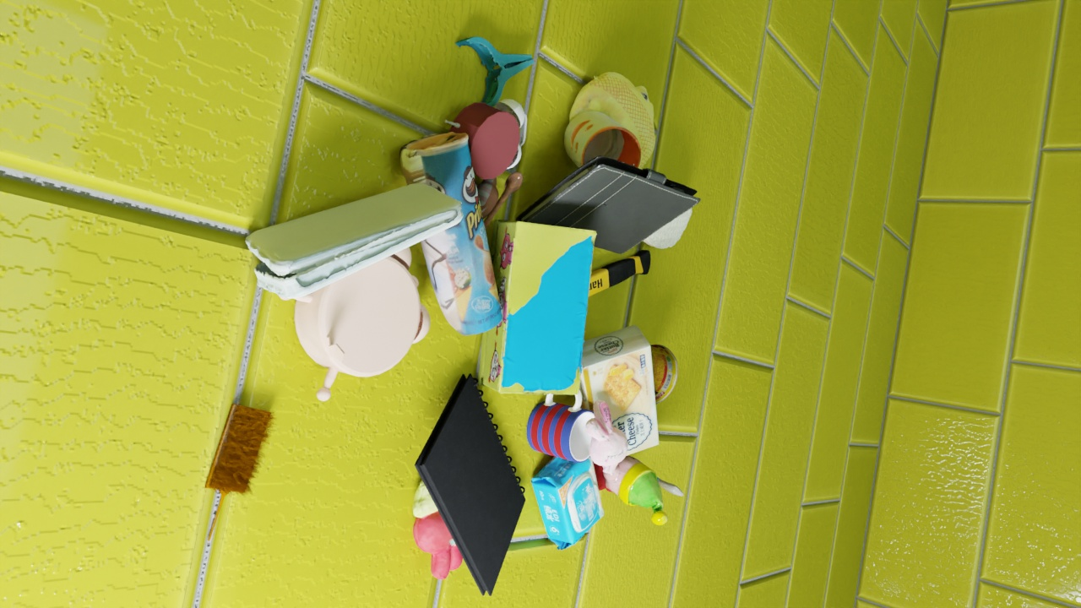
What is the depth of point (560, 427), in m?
1.07
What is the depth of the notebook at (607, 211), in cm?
105.3
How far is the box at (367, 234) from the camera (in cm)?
77.1
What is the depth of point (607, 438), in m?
1.06
